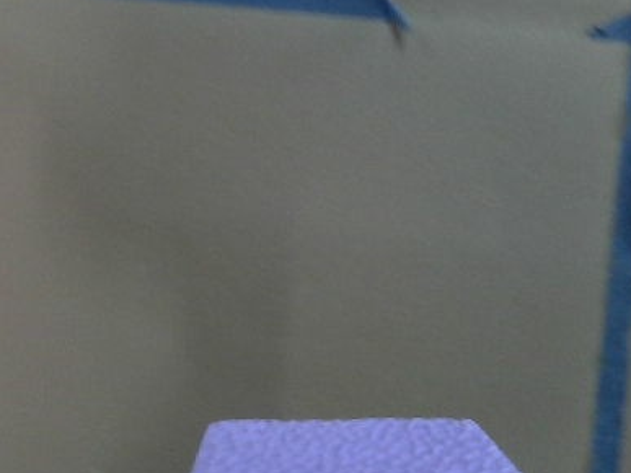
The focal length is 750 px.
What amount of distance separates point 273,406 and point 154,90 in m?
0.12

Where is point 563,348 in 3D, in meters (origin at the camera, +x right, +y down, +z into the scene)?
(0.085, 0.038, 0.264)

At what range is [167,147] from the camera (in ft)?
0.89

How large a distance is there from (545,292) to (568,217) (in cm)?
2.7

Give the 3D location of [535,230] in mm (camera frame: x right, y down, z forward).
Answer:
(76, -2, 264)

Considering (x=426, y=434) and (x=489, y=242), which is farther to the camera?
(x=489, y=242)

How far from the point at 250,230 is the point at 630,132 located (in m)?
0.14

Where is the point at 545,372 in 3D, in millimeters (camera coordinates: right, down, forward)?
(79, 47, 264)

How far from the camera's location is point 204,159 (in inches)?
10.67

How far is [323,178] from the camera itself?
0.881 ft

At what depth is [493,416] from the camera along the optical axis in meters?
0.27

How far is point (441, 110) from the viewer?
0.873ft

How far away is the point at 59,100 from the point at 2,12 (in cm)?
4.0

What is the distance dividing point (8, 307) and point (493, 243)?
0.580ft

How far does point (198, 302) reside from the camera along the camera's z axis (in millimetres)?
271

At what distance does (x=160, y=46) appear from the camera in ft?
0.89

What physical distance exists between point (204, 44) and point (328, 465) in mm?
189

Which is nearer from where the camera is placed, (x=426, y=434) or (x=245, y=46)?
(x=426, y=434)

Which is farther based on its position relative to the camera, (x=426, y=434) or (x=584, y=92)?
(x=584, y=92)

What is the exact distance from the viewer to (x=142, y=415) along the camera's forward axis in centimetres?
27.3

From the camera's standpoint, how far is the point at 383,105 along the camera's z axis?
0.877 ft
